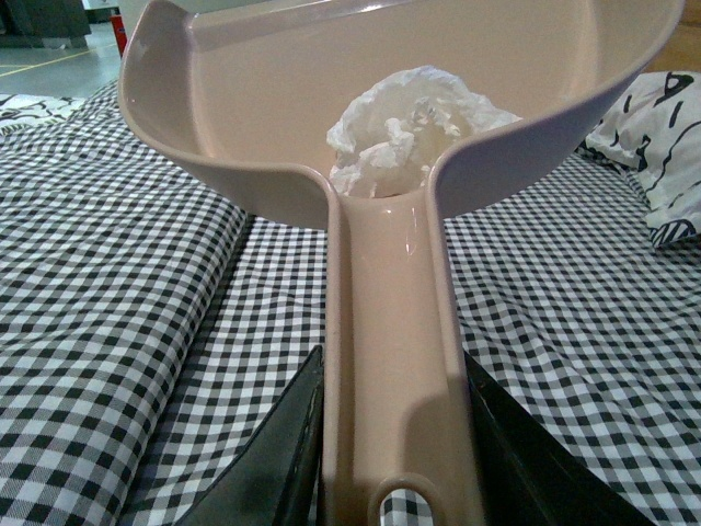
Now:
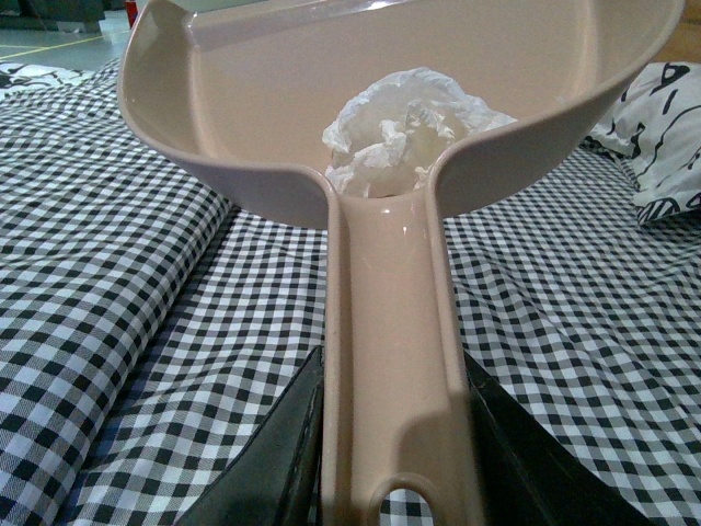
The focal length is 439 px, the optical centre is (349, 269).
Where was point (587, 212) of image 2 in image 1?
[598, 233]
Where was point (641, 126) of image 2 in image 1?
[646, 139]
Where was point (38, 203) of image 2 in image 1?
[33, 268]
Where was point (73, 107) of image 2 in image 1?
[64, 149]
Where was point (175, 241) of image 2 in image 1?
[179, 304]
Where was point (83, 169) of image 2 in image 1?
[78, 223]
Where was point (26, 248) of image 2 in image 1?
[23, 325]
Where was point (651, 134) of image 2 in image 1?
[657, 147]
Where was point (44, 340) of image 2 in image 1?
[47, 445]
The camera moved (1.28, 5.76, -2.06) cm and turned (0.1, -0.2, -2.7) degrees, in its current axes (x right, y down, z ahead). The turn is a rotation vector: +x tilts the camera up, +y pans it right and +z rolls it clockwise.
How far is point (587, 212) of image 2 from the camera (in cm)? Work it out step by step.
Match in image 1: (598, 233)
Lens distortion: small
Without the rotation = (598, 233) rotated by (-0.1, 0.2, 2.7) degrees = (601, 246)
Disparity in y = 246 - 212 = 34 px
Pixels from centre = 246 - 269 = -23 px
Depth = (focal length * move down - pixels from centre * move ahead) / disparity = (439 * 5.76 - (-23) * (-2.06)) / 34 = (2528.64 - 47.38) / 34 = 2481.26 / 34 = 73.0 cm
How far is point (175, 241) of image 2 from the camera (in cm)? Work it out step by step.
Match in image 1: (179, 304)
Lens distortion: small
Without the rotation = (179, 304) rotated by (-0.1, 0.2, 2.7) degrees = (179, 297)
Disparity in y = 297 - 241 = 56 px
Pixels from centre = 297 - 269 = 28 px
Depth = (focal length * move down - pixels from centre * move ahead) / disparity = (439 * 5.76 - 28 * (-2.06)) / 56 = (2528.64 - (-57.68)) / 56 = 2586.32 / 56 = 46.2 cm
